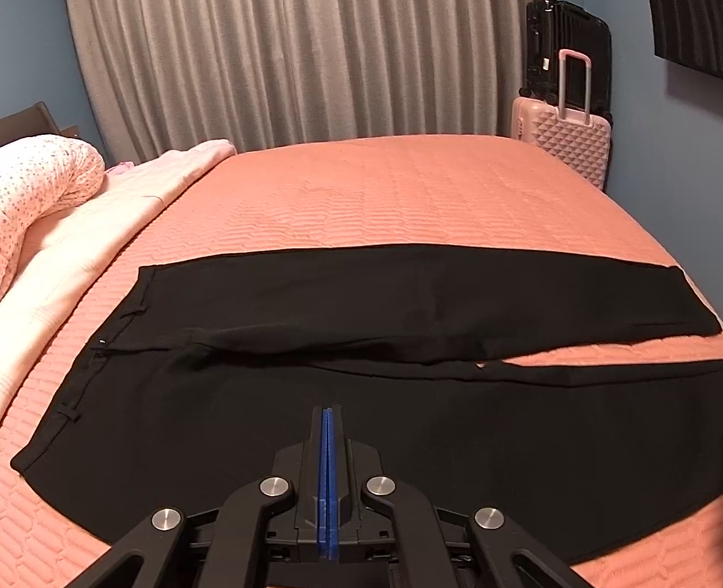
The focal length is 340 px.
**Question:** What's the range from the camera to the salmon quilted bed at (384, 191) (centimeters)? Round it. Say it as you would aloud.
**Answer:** Seventy-one centimetres.

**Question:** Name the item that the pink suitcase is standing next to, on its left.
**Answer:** the bed

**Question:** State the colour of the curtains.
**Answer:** grey

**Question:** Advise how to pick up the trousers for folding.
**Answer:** Grip one leg gently by its hem and lay it over the other leg, smoothing out any creases.

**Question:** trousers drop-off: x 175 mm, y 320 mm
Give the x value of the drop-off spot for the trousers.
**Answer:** 175 mm

